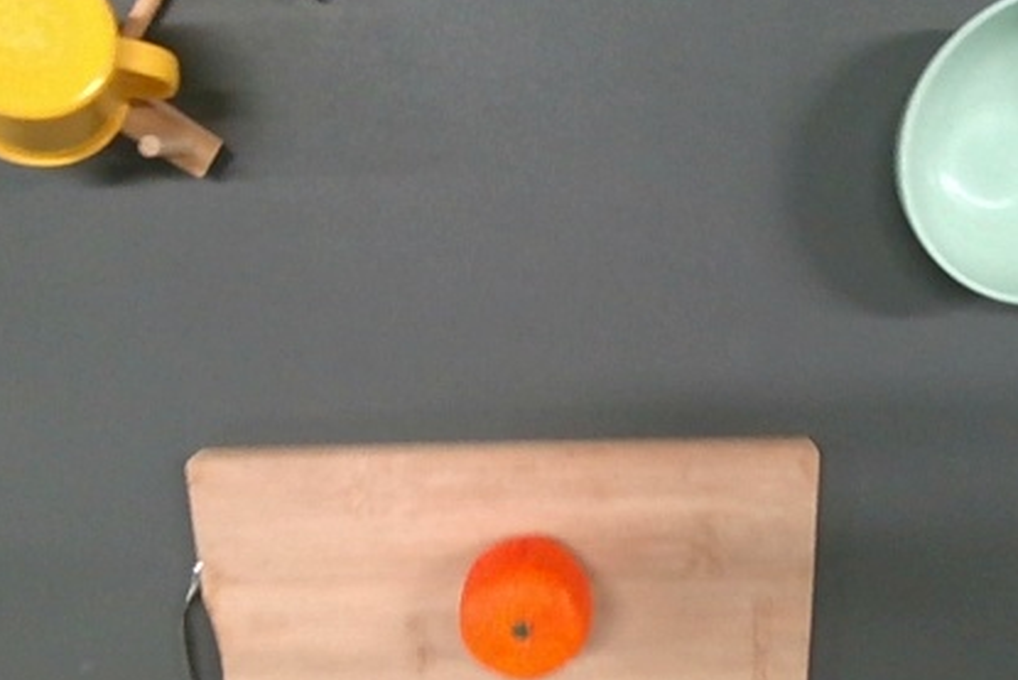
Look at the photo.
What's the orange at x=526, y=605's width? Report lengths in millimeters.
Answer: Roughly 65mm.
